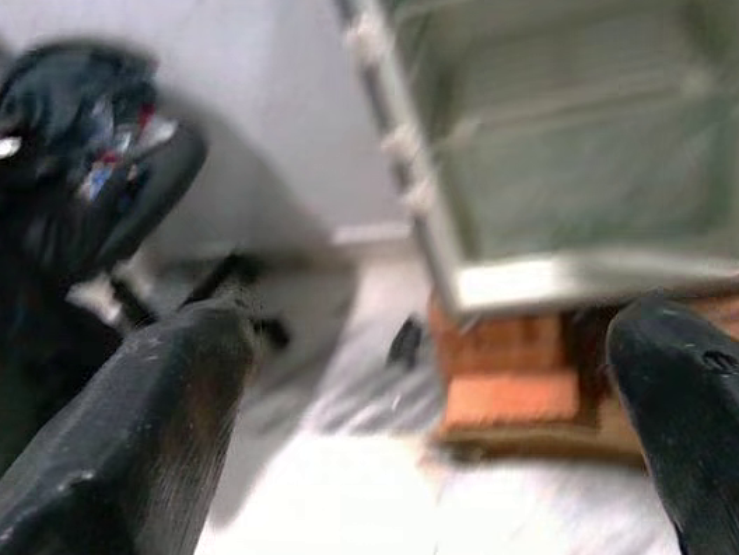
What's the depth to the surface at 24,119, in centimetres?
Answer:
approx. 91.3 cm
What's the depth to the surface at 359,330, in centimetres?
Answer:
approx. 119.3 cm
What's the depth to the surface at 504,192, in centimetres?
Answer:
approx. 79.5 cm
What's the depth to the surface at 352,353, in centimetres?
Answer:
approx. 114.6 cm
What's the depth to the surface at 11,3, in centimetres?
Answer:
approx. 109.9 cm
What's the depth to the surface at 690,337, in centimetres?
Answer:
approx. 7.7 cm
